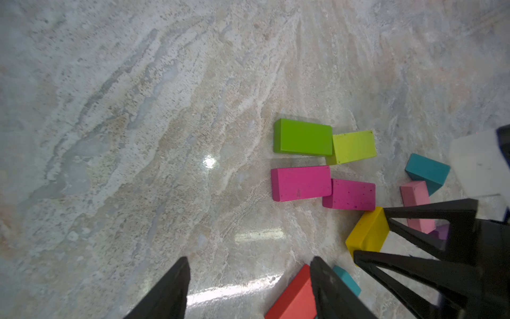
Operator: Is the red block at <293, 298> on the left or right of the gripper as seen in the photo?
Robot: Right.
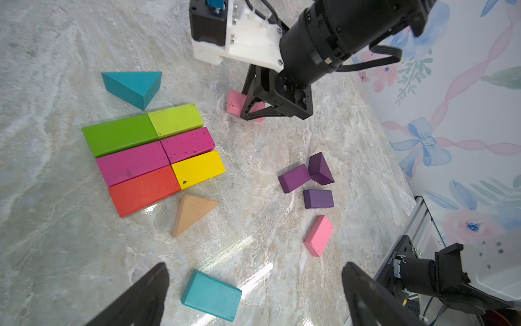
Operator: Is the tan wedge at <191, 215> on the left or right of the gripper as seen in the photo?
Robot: Left.
